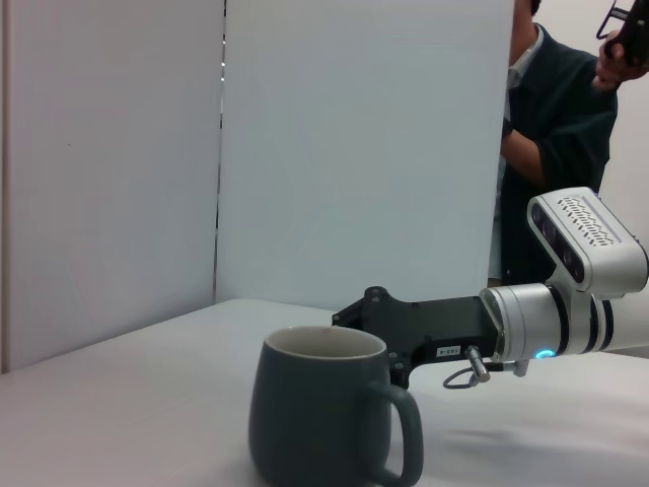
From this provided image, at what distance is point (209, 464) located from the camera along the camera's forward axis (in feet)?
1.344

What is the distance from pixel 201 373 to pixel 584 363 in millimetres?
417

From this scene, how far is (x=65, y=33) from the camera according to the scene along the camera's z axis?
0.605m

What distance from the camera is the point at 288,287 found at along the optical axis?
3.010ft

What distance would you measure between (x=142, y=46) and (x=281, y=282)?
1.242ft

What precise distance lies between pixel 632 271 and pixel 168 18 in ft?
2.008

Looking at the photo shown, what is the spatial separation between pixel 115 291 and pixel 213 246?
232 millimetres

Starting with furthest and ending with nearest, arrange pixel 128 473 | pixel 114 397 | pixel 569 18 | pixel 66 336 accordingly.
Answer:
pixel 569 18, pixel 66 336, pixel 114 397, pixel 128 473

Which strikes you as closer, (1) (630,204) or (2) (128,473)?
(2) (128,473)

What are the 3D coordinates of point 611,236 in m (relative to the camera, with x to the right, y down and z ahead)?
(0.189, -0.006, 0.401)

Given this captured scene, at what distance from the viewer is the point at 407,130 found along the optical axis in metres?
0.851

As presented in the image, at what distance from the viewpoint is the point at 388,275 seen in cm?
87.2

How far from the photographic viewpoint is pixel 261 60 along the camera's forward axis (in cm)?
90.2

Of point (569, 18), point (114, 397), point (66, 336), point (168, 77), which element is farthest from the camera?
point (569, 18)

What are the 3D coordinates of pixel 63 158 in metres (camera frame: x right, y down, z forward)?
(-0.251, -0.086, 0.615)

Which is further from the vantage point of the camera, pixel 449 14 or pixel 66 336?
pixel 449 14

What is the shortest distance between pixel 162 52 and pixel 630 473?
65.6cm

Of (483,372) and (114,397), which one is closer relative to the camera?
(483,372)

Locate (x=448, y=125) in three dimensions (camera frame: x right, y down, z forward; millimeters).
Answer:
(177, -163, 835)

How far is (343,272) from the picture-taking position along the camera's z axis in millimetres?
891

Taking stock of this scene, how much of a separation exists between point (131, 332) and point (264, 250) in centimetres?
25.9

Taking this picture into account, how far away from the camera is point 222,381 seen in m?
0.567

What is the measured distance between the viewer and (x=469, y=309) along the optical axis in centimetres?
44.3
